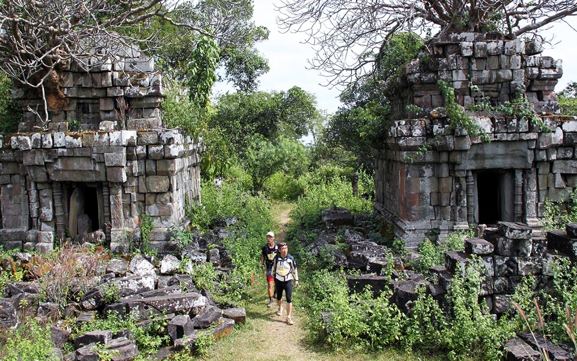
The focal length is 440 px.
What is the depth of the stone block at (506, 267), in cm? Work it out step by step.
Opposite edges: (494, 265), (517, 265)
Real span ≈ 30.9 cm
Span in the image = 517 − 494 = 23 px
Depth = focal length × real span / span in the image = 440 × 30.9 / 23 = 591.1 cm
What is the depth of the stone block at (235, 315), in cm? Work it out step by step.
Opposite edges: (222, 315), (246, 315)
Real span ≈ 36.6 cm
Span in the image = 246 − 222 = 24 px
Depth = focal length × real span / span in the image = 440 × 36.6 / 24 = 671.0 cm
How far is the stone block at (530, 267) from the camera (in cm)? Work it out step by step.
Opposite edges: (517, 266), (541, 266)
Real span ≈ 32.7 cm
Span in the image = 541 − 517 = 24 px
Depth = focal length × real span / span in the image = 440 × 32.7 / 24 = 599.5 cm
